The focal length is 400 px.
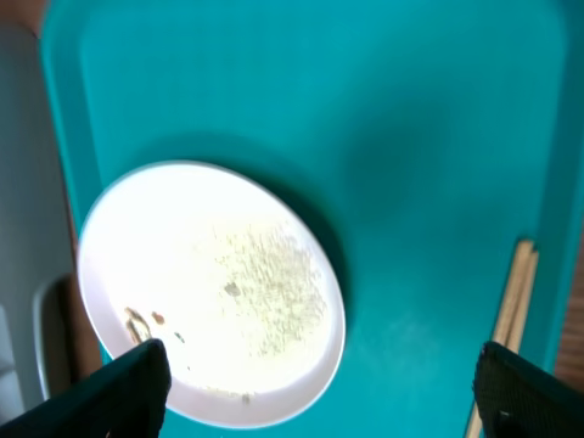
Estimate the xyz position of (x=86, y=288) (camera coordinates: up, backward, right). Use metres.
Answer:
(-0.049, -0.285, -0.142)

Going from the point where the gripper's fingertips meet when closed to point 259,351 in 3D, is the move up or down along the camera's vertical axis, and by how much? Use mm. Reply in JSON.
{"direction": "down", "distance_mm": 57}

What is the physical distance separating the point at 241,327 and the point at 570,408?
231 mm

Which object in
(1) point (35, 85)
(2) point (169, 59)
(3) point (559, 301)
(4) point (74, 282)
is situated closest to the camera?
(3) point (559, 301)

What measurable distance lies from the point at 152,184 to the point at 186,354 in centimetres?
12.9

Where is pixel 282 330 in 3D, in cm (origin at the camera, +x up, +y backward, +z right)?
(-7.4, -26.4, -0.5)

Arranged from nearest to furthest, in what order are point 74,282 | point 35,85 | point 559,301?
point 559,301 < point 35,85 < point 74,282

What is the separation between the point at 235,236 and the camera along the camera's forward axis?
0.831ft

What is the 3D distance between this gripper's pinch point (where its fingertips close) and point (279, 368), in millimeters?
194

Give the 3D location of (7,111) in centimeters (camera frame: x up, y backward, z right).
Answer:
(6.5, -24.8, -17.1)

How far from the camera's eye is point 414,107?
8.07 inches

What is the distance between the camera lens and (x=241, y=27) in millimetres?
220

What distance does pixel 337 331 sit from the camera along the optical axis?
24.4 centimetres

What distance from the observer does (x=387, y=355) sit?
0.833 feet

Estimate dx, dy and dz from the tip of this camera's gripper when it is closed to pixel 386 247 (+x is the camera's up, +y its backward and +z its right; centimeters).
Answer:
(1.7, -13.8, 5.0)

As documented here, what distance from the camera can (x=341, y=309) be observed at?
0.763 ft

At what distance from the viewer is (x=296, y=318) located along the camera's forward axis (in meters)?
0.258

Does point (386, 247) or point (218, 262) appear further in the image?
point (218, 262)

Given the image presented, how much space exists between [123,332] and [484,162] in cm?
27.2

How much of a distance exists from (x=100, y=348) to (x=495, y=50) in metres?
0.335

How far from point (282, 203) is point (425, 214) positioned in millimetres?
82

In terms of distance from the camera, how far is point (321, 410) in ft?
0.930

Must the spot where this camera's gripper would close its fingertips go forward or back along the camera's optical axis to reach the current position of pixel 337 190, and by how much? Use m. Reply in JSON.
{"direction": "forward", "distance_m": 0.137}

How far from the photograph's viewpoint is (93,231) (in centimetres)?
27.0

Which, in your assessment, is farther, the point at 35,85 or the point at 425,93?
the point at 35,85

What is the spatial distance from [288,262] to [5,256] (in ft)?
0.598
